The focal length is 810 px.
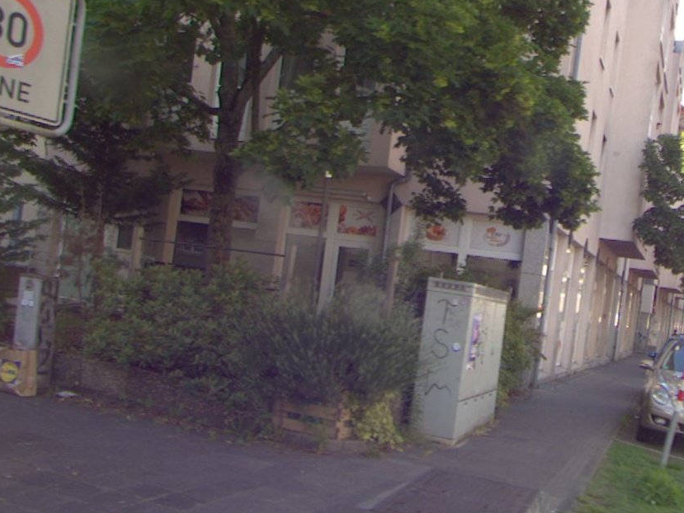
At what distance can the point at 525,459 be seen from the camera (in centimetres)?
818

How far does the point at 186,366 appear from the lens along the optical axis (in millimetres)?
8167

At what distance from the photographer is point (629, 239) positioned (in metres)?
22.3

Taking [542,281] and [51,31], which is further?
[542,281]

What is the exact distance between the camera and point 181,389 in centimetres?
775

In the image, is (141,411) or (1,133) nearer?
(1,133)

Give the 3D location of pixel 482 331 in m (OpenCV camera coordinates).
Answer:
(1.57, 0.81, 8.91)

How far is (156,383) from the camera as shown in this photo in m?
8.33

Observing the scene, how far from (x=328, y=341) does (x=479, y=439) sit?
2.83m

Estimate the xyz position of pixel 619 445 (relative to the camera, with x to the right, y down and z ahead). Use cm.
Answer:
(357, 235, 999)

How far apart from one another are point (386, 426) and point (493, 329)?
7.97 ft

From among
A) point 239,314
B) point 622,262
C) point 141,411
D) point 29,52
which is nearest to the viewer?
point 29,52

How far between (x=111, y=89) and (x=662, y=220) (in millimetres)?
16454

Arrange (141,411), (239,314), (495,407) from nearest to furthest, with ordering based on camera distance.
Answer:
(239,314) < (141,411) < (495,407)

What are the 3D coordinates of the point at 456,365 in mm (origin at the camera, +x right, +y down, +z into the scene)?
(1198, 1098, 8355)

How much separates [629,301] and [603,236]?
14114 mm

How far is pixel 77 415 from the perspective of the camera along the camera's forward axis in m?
7.95

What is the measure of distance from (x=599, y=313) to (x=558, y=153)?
1597 centimetres

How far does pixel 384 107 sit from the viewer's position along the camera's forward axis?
24.3ft

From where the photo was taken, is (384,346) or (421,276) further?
(421,276)

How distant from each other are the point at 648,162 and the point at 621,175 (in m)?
1.02

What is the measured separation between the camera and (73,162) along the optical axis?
20245mm

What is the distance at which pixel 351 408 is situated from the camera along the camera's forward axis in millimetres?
7428
